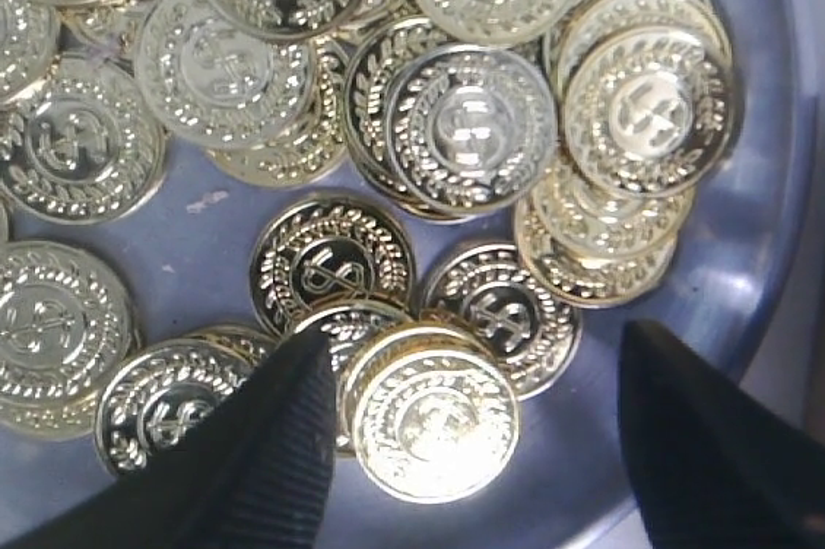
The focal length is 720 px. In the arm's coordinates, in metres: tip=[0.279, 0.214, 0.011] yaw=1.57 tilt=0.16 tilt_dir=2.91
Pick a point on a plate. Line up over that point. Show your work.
Plate: at (562, 492)
Where the gripper would land: (465, 315)
Offset right in the picture ≈ 0.020 m
Offset up in the picture ≈ -0.036 m
Picture right, in the arm's axes = (cos(yaw), sin(yaw)) = (cos(1.57), sin(1.57)) = (0.001, 1.000)
Picture up, in the arm's axes = (-sin(yaw), cos(yaw)) = (-1.000, 0.001)
Move = offset right × picture right + offset up × picture up = 0.020 × (0.001, 1.000) + (-0.036) × (-1.000, 0.001) = (0.036, 0.020) m
New position = tip + move = (0.279, 0.214) + (0.036, 0.020) = (0.315, 0.234) m
Distance to move = √(0.036² + 0.020²) = 0.041 m
Lined up to begin with (within 0.02 m)? 0.041 ≥ 0.02, so no
